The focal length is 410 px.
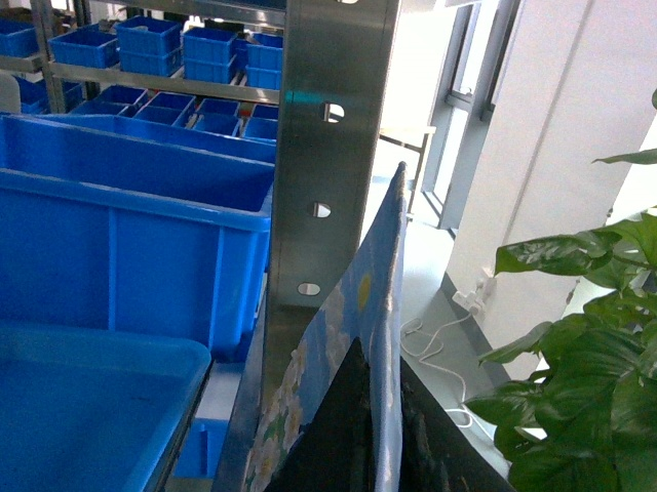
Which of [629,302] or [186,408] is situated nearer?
[186,408]

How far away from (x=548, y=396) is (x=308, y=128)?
83.3 centimetres

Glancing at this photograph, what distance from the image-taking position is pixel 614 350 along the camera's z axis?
0.762 metres

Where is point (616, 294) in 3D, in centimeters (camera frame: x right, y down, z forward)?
(60.0, 8.5, 87.8)

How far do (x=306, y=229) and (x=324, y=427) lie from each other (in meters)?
0.157

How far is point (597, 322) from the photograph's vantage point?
2.725 feet

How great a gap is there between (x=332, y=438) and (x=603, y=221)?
4.217ft

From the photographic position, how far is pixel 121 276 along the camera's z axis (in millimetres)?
393

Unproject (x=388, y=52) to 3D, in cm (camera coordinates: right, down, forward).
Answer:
(2.3, -8.9, 17.9)

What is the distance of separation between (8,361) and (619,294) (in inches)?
40.76

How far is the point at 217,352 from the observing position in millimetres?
429

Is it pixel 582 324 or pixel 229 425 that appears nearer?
pixel 229 425

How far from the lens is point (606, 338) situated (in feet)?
2.551

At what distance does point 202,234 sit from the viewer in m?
0.382

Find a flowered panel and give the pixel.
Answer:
(379,308)

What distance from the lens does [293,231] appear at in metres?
0.219

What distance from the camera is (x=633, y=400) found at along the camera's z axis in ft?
2.195

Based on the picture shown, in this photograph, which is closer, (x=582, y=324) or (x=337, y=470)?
(x=337, y=470)
